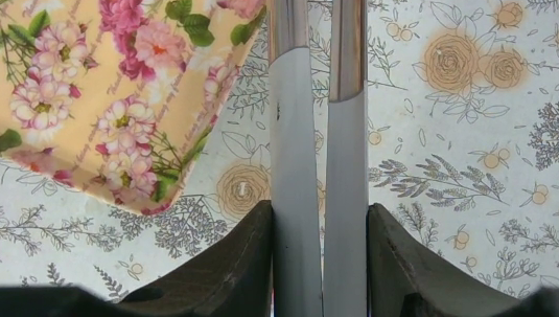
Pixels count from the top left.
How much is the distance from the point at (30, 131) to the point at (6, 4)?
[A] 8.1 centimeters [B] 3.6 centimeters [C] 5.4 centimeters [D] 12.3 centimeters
[A]
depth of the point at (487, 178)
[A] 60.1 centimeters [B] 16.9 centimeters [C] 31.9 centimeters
[C]
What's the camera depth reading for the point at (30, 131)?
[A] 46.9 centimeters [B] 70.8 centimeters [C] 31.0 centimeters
[C]
